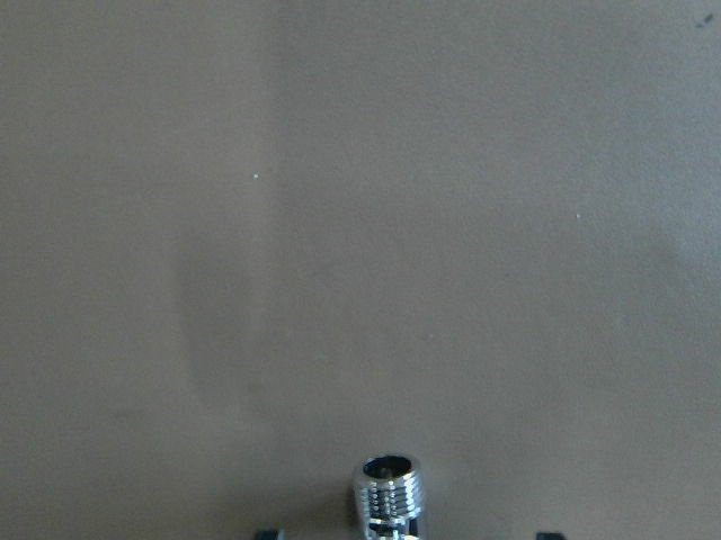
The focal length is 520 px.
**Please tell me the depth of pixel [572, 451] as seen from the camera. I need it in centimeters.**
18.1 centimeters

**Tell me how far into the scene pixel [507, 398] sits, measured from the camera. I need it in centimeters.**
18.0 centimeters

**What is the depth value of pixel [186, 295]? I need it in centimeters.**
18.3 centimeters

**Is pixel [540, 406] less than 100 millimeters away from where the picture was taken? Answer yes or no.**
no

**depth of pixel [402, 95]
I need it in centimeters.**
17.0 centimeters

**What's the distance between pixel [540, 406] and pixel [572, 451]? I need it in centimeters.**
2.0 centimeters

